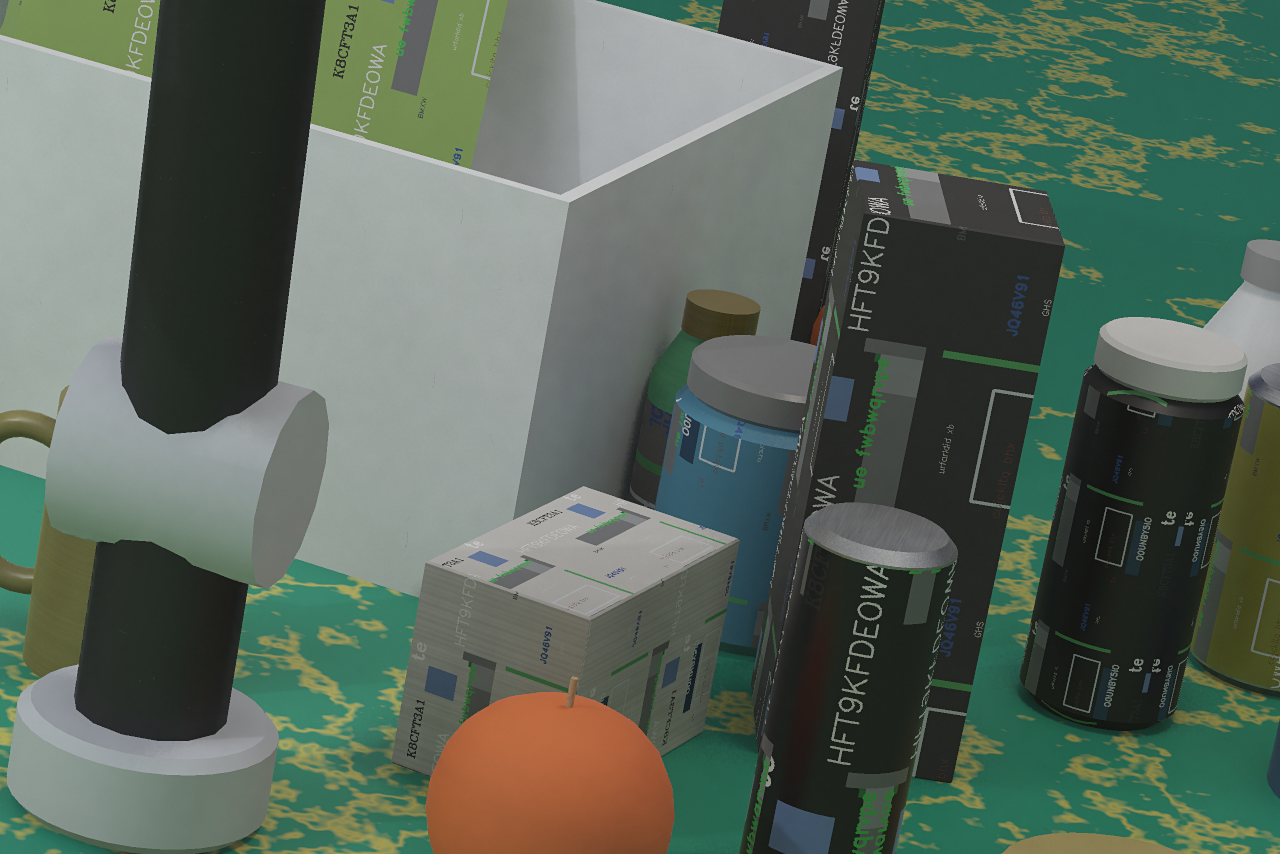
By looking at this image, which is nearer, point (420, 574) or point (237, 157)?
point (237, 157)

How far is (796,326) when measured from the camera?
87.87 inches

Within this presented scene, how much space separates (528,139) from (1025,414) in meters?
0.453

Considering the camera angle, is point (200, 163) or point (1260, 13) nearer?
point (200, 163)

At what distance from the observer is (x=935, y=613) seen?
1.660 metres

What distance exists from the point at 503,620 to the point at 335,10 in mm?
440

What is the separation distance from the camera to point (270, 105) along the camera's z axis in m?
1.560

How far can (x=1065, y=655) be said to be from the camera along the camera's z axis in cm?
189.1

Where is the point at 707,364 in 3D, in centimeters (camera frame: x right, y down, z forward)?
(2.6, -2.4, 189.0)

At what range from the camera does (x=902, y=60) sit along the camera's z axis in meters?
2.858

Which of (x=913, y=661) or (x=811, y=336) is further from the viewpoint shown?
(x=811, y=336)

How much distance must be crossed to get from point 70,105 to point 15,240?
6.2 cm

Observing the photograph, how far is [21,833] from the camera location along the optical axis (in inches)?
64.40

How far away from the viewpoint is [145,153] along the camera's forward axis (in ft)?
5.203

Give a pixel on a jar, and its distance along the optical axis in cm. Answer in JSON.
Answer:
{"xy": [1134, 523], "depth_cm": 186.7}

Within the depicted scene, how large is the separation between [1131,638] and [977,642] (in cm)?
10.3

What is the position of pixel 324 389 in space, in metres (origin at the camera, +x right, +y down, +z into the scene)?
(-0.121, -0.014, 1.899)

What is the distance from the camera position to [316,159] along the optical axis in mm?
1877
